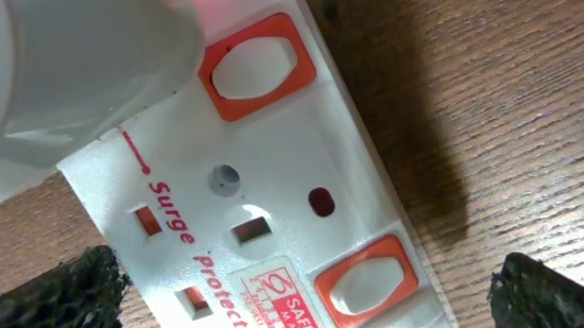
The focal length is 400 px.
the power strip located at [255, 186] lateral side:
left
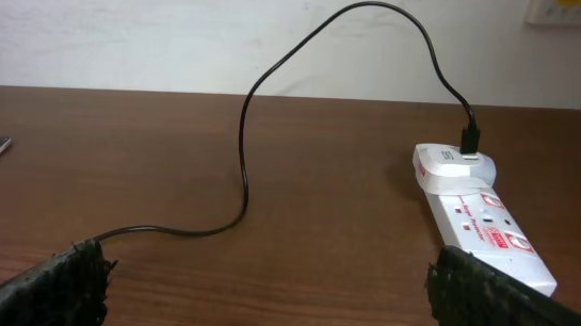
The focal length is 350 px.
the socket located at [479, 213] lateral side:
right
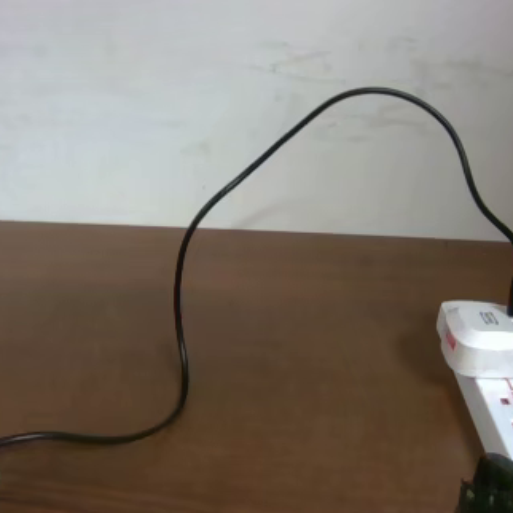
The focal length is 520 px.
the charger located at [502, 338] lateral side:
right
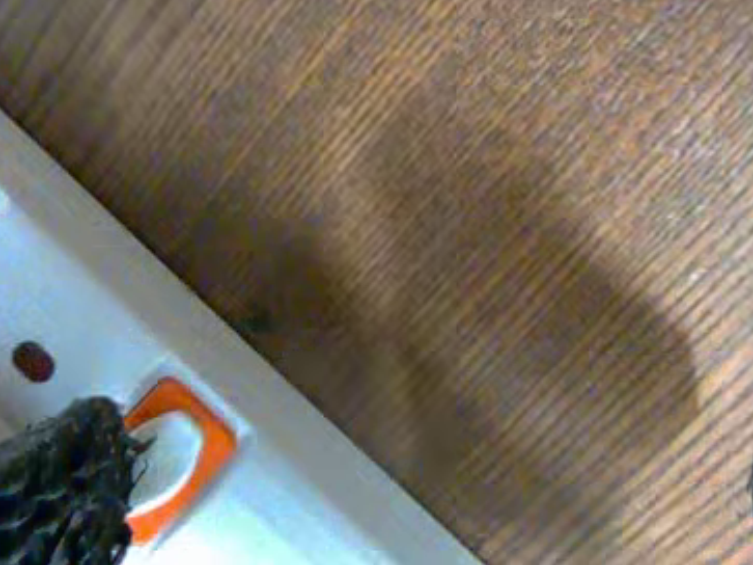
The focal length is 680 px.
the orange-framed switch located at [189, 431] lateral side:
left
